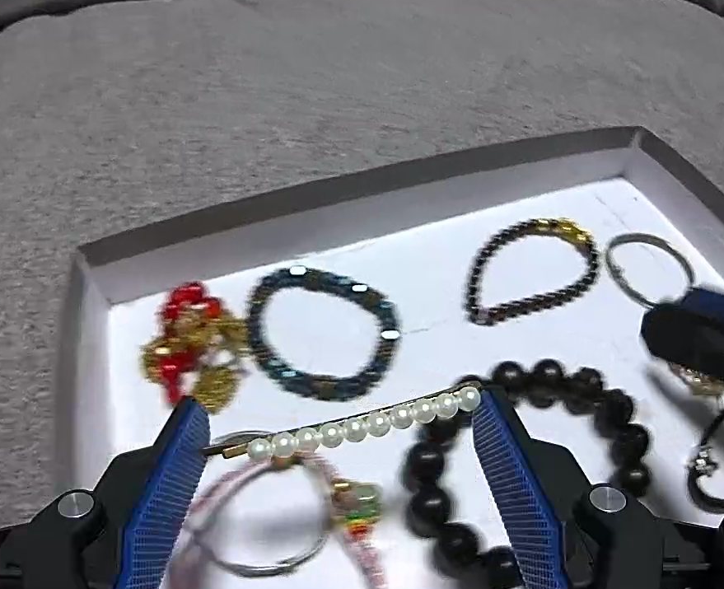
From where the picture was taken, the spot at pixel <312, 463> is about 16.0cm away.
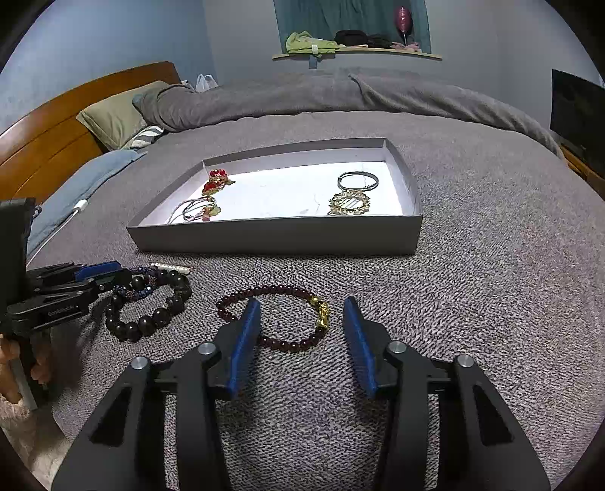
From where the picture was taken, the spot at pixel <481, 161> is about 28.0cm away.
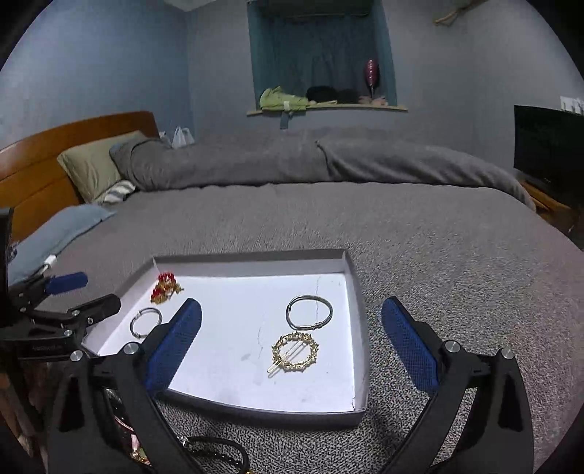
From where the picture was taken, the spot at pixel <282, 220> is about 45.2cm away.
